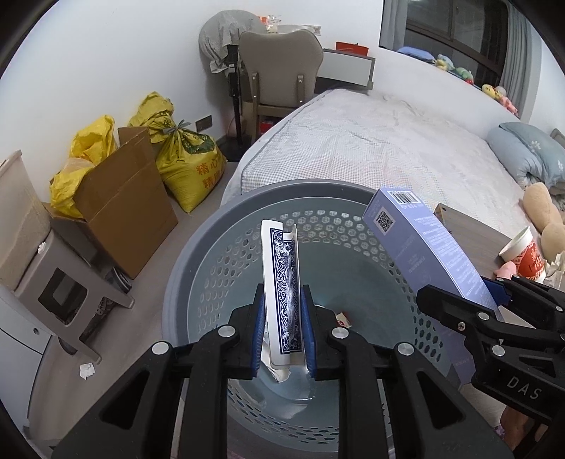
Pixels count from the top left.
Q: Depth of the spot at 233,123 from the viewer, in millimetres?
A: The spot at 233,123 is at a depth of 1467 mm.
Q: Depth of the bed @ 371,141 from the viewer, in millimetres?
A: The bed @ 371,141 is at a depth of 597 mm.
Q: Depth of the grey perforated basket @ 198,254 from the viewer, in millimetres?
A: The grey perforated basket @ 198,254 is at a depth of 171 mm.
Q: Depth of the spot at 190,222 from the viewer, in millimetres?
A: The spot at 190,222 is at a depth of 1072 mm.
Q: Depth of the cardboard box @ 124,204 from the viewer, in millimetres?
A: The cardboard box @ 124,204 is at a depth of 663 mm.
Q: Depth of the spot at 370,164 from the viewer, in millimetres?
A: The spot at 370,164 is at a depth of 499 mm.
